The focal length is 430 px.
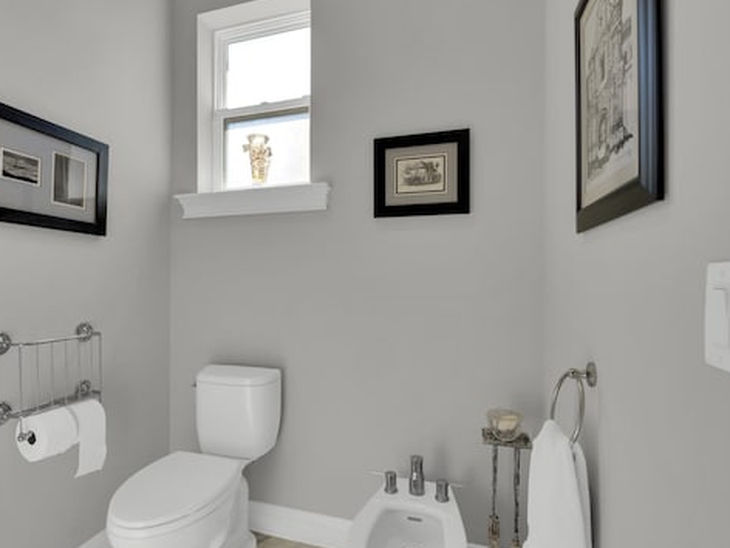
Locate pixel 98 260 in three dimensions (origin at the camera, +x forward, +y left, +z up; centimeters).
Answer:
(173, 113, 5)

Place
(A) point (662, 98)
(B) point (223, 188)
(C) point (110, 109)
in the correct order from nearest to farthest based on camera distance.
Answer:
(A) point (662, 98)
(C) point (110, 109)
(B) point (223, 188)

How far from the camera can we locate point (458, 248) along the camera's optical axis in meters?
1.78

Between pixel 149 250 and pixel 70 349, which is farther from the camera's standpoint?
pixel 149 250

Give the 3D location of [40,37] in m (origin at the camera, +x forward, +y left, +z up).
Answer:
(1.46, 1.17, 0.85)

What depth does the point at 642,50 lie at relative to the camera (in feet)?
2.40

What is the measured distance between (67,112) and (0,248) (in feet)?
1.93

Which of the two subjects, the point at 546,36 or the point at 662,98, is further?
the point at 546,36

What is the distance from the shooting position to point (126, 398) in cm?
185

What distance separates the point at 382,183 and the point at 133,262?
119cm

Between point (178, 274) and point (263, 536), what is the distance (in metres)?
1.31

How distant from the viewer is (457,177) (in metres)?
1.77

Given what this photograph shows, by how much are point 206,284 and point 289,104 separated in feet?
3.19

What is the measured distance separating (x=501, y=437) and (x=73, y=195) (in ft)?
5.90

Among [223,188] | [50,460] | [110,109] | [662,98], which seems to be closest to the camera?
[662,98]

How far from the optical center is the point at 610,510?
0.89m

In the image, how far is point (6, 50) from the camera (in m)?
1.34

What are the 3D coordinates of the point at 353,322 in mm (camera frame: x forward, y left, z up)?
(1888, 59, -213)

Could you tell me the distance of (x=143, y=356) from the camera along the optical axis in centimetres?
195

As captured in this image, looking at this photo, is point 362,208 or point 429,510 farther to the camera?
point 362,208

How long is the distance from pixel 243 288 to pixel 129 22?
131 cm

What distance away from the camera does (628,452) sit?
2.66 ft

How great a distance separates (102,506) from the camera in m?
1.73
